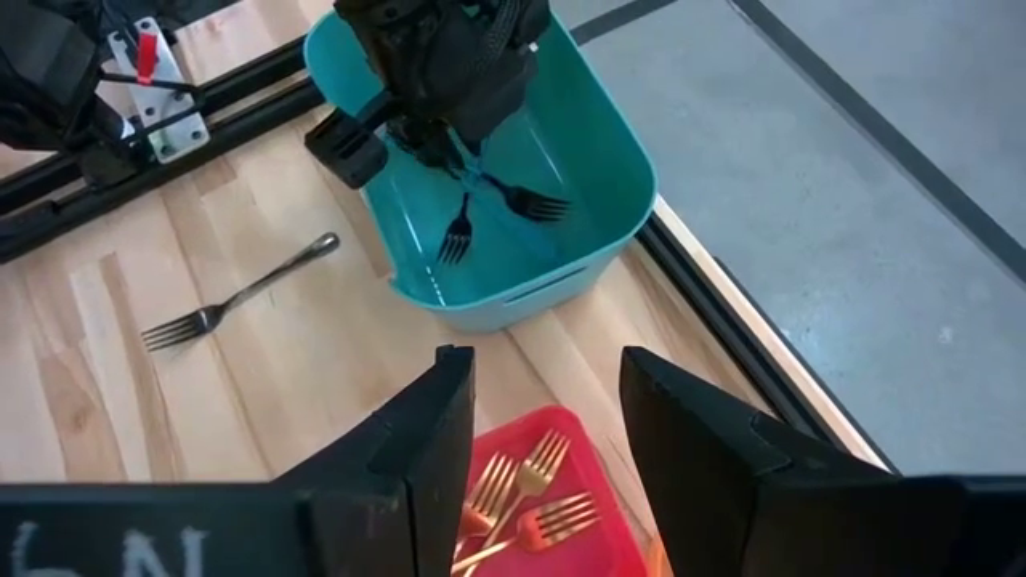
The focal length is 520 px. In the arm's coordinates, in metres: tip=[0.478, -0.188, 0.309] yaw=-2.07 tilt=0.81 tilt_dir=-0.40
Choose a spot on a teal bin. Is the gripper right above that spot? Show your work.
Teal bin: at (565, 151)
Spot straight below the gripper: (565, 487)
Error right in the picture: about 0.011 m
Error up in the picture: about 0.269 m
Picture right, in the arm's axes = (cos(yaw), sin(yaw)) = (cos(-2.07), sin(-2.07)) = (-0.479, -0.878)
Picture up, in the arm's axes = (-sin(yaw), cos(yaw)) = (0.878, -0.479)
Move = error right * picture right + error up * picture up = 0.011 * (-0.479, -0.878) + 0.269 * (0.878, -0.479) = (0.231, -0.139) m
Target = tip + move = (0.478, -0.188) + (0.231, -0.139) = (0.709, -0.327) m
Length of the move = sqrt(0.231^2 + (-0.139)^2) = 0.270 m
Lined up (within 0.02 m)? 0.270 >= 0.02, so no
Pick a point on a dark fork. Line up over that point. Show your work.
Dark fork: at (201, 321)
Spot straight below the gripper: (565, 487)
Error right in the picture: about -0.302 m
Error up in the picture: about 0.130 m
Picture right, in the arm's axes = (cos(yaw), sin(yaw)) = (cos(-2.07), sin(-2.07)) = (-0.479, -0.878)
Picture up, in the arm's axes = (-sin(yaw), cos(yaw)) = (0.878, -0.479)
Move = error right * picture right + error up * picture up = -0.302 * (-0.479, -0.878) + 0.130 * (0.878, -0.479) = (0.259, 0.203) m
Target = tip + move = (0.478, -0.188) + (0.259, 0.203) = (0.737, 0.015) m
Length of the move = sqrt(0.259^2 + 0.203^2) = 0.329 m
Lined up already (within 0.02 m)? 0.329 >= 0.02, so no
